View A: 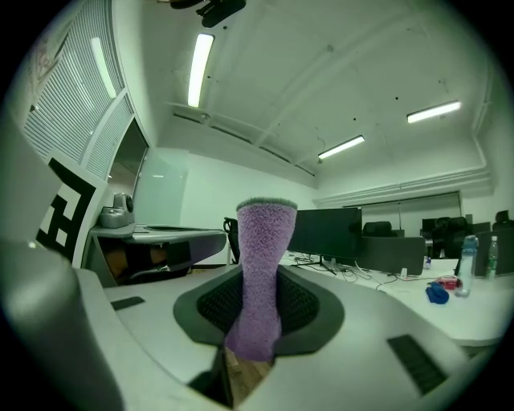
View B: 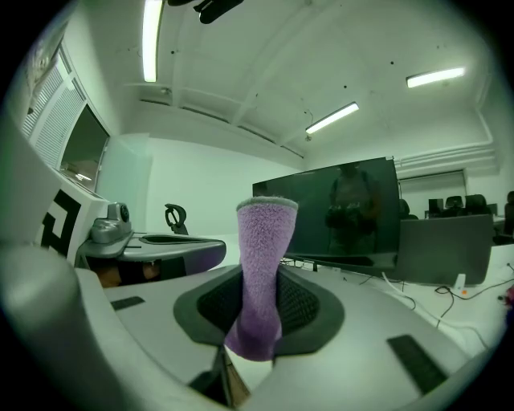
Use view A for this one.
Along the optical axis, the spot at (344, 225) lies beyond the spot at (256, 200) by 65.5 centimetres.
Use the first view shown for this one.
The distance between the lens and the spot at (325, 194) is 401.4 centimetres.
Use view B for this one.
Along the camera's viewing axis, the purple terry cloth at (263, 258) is 9.1 centimetres out.
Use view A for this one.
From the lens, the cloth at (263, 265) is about 8.6 centimetres away.
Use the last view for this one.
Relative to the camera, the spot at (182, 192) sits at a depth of 202.2 centimetres.
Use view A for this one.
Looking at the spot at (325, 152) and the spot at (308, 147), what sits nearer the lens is the spot at (325, 152).
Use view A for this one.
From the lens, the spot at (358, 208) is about 69.9 centimetres away.
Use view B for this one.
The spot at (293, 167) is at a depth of 370.8 centimetres.
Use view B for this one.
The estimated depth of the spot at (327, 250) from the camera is 39.3 centimetres.
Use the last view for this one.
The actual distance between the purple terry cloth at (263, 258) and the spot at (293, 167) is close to 397.2 centimetres.
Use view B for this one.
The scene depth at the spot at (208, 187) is 229.2 centimetres.
